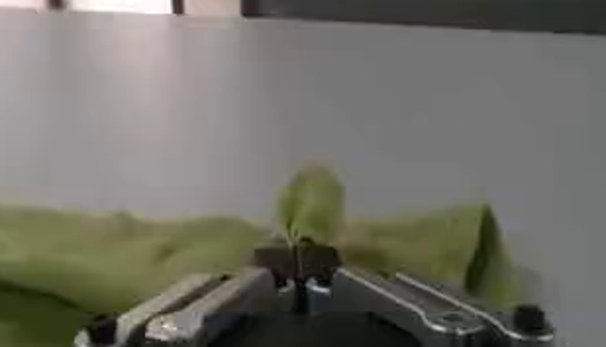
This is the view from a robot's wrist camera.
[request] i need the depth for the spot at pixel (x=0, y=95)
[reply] Approx. 18.6 inches
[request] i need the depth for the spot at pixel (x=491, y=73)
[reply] Approx. 19.8 inches
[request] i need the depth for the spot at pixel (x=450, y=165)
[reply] Approx. 14.9 inches
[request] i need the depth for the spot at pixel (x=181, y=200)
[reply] Approx. 13.5 inches
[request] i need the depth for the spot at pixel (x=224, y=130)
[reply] Approx. 16.4 inches
